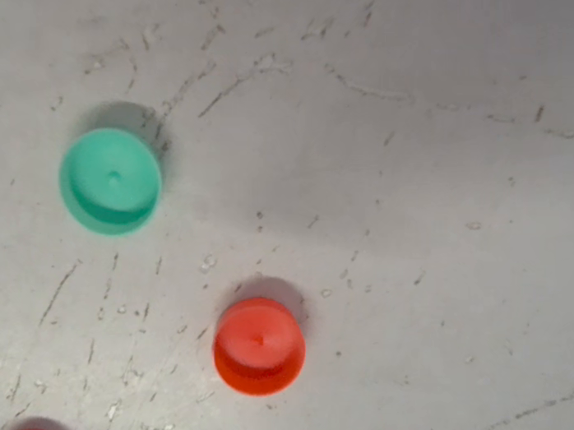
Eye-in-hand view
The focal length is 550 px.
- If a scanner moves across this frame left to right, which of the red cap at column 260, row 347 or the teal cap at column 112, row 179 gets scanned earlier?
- the teal cap
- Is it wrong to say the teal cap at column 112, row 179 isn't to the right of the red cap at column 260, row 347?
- no
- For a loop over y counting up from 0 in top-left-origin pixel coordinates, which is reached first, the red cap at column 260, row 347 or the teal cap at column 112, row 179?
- the teal cap
